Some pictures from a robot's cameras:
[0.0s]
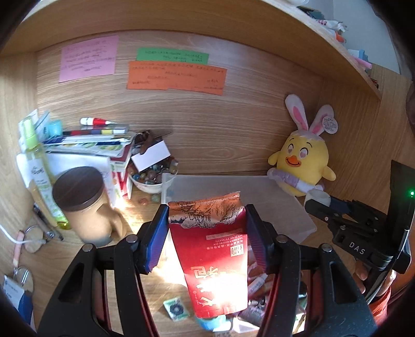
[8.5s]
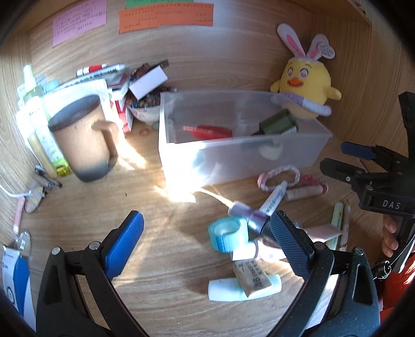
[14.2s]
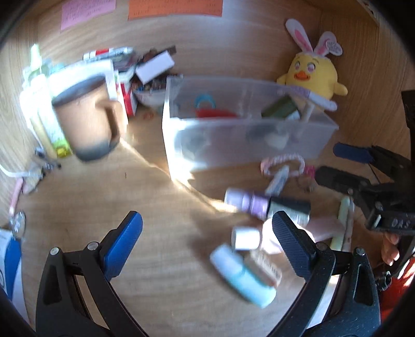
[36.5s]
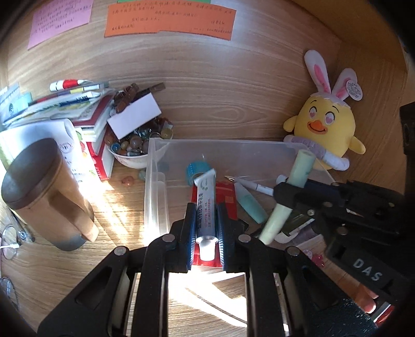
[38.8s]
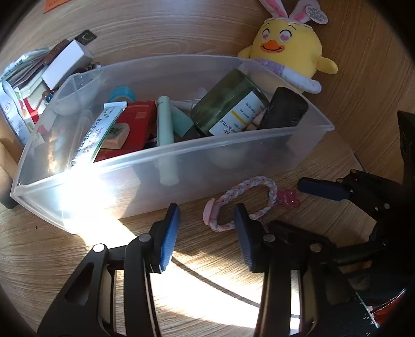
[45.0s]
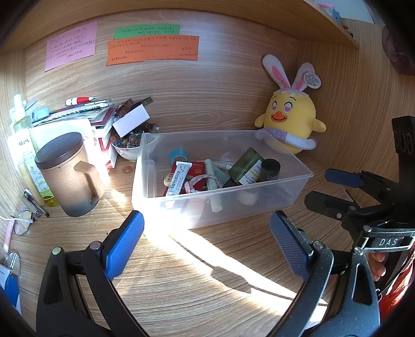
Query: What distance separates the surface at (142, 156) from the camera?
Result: Its depth is about 21.0 cm.
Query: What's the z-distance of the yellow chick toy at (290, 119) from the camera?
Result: 32.9 cm.
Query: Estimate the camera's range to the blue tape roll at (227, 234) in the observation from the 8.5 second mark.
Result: That's 13.4 cm.
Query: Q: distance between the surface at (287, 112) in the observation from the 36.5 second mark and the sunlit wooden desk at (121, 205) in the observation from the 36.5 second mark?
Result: approx 40.4 cm
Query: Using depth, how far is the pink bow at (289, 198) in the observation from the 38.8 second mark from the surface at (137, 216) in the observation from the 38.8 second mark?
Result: About 14.5 cm.
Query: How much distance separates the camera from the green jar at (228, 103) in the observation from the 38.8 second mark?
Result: It's 10.2 cm away.
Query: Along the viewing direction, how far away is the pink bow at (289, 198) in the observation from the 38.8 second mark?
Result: I'd say 14.5 cm.
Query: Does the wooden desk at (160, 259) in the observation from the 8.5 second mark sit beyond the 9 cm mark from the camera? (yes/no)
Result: Yes
